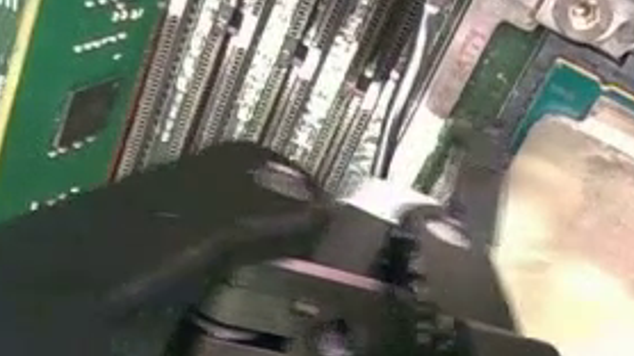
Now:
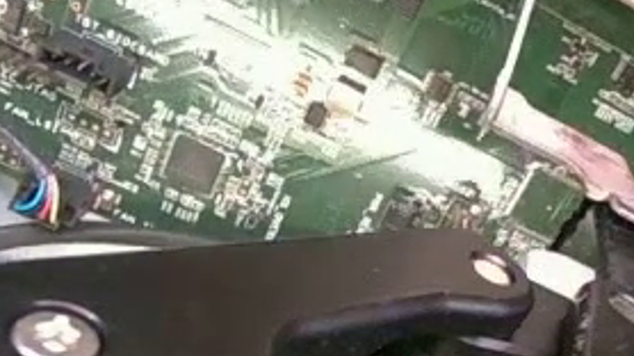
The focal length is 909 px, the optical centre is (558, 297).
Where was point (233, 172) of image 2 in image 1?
out of view
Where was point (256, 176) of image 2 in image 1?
out of view
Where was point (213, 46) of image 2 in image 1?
out of view
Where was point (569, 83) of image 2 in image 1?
out of view
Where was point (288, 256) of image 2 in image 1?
on the gripper
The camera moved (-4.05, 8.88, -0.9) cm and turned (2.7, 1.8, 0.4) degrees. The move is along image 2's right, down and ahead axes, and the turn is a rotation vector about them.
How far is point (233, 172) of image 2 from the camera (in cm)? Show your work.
Match in image 1: out of view, so can't triangulate
Depth ≈ 20.0 cm
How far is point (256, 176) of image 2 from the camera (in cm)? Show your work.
Match in image 1: out of view, so can't triangulate
Depth ≈ 20.1 cm
